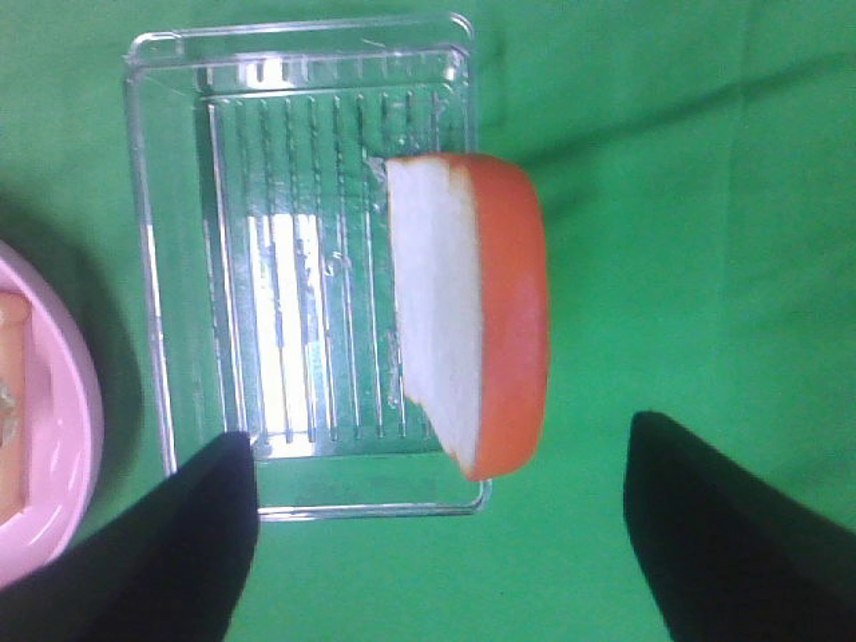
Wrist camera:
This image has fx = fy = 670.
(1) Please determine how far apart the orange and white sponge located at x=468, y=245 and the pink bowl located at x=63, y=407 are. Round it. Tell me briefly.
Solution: Roughly 24 centimetres in a straight line.
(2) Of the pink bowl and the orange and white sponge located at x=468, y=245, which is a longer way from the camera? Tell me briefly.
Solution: The pink bowl sits farther back.
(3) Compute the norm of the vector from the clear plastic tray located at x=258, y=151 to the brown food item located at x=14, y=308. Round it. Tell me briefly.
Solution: ~13 centimetres
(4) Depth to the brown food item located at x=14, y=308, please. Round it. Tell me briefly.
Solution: 30 centimetres, roughly.
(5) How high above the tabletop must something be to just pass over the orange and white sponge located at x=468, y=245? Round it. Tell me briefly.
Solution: It reaches 13 centimetres.
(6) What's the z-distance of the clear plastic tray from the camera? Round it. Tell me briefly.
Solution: Estimated at 30 centimetres.
